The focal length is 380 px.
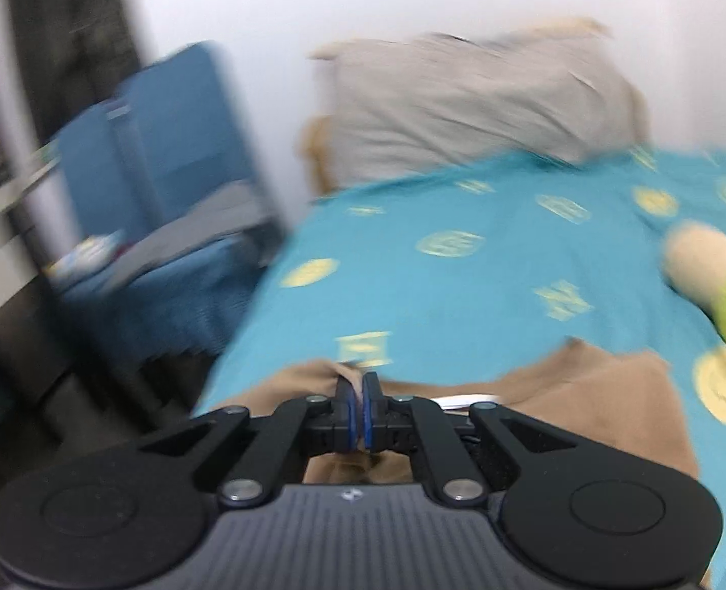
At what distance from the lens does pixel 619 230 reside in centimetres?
40.9

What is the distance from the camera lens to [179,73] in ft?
3.017

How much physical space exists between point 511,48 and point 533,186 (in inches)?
13.87

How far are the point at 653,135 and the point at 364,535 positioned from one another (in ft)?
3.511

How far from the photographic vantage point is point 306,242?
64.7 cm

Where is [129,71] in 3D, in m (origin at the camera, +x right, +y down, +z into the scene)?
(-0.842, -0.813, 0.997)

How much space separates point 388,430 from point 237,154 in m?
1.120

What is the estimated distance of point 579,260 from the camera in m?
0.385

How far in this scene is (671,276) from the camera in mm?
278

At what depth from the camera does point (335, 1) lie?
0.750 metres

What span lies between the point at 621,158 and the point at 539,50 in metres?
0.285

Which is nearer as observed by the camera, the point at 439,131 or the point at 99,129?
the point at 439,131

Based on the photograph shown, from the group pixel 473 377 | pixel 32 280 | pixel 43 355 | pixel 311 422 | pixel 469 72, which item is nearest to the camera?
pixel 311 422

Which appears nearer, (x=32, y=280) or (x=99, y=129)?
(x=32, y=280)

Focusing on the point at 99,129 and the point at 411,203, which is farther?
the point at 99,129

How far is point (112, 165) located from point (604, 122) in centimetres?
144.4

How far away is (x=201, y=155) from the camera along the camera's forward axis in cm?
103.9

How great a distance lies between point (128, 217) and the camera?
112.6 centimetres

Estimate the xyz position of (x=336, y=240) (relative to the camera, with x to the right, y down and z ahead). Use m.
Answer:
(-0.043, -0.090, 0.612)

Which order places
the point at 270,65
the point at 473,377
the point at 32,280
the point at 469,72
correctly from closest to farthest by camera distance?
the point at 473,377
the point at 32,280
the point at 469,72
the point at 270,65

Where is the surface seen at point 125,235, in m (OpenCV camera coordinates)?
(-0.837, -0.213, 1.135)

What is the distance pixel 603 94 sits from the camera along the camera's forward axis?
1.893 ft

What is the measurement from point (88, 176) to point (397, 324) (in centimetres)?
129.2
